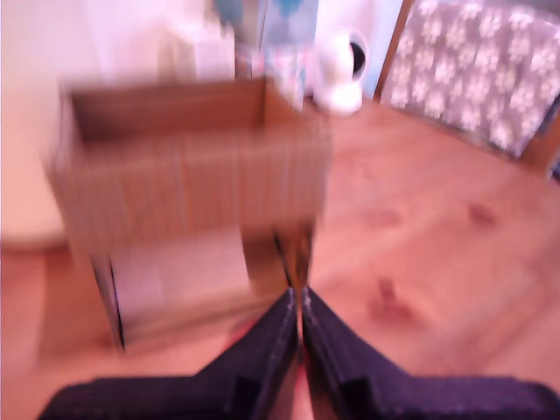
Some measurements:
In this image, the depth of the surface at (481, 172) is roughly 555 mm.
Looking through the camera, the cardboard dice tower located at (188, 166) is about 204 mm away.
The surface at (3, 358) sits 298 mm from the camera.
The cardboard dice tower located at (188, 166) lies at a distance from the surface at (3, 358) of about 230 mm.
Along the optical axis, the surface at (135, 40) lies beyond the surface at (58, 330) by 178 mm.
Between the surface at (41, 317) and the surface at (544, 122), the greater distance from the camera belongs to the surface at (544, 122).
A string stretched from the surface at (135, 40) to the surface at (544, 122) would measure 561 mm.
